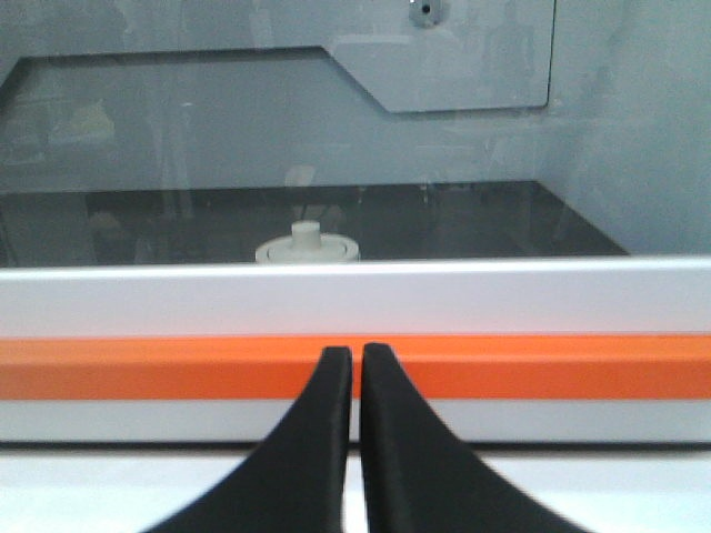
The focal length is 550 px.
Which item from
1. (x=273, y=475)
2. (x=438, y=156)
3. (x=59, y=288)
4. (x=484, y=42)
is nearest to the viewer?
(x=273, y=475)

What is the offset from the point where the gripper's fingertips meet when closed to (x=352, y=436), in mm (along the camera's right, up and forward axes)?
(-4, -71, 175)

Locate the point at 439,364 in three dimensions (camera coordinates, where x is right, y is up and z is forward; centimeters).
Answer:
(3.9, -5.5, 26.4)

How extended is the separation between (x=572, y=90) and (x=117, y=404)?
774 mm

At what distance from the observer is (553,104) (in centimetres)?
89.9

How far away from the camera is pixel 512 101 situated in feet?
3.016

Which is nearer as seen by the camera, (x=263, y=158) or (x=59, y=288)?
(x=59, y=288)

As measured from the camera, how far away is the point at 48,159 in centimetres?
99.5

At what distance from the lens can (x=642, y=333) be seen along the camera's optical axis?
0.272 metres

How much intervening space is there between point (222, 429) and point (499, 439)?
0.497 ft

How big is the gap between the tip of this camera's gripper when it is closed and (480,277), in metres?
0.158

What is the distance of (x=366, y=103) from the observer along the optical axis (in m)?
0.941

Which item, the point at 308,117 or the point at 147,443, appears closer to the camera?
the point at 147,443

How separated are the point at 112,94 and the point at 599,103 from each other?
2.565 ft

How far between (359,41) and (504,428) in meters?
0.742

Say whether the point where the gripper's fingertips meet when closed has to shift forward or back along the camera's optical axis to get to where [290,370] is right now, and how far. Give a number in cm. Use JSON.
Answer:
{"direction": "forward", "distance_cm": 14.8}

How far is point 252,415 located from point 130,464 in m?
0.072

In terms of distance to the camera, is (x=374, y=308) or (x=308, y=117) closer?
(x=374, y=308)

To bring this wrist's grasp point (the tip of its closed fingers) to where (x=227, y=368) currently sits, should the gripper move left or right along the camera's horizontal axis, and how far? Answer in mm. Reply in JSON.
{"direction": "left", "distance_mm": 65}

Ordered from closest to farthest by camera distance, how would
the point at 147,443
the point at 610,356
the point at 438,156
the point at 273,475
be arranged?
the point at 273,475
the point at 610,356
the point at 147,443
the point at 438,156

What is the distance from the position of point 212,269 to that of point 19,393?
0.386ft

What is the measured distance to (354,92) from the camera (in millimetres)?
935

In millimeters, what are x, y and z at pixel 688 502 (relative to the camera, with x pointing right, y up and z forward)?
(158, -121, 265)

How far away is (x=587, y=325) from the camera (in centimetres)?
27.3

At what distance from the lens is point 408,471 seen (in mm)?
73

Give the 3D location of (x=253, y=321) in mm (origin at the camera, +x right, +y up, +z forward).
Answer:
(-54, -37, 282)

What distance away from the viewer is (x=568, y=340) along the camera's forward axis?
0.896 feet
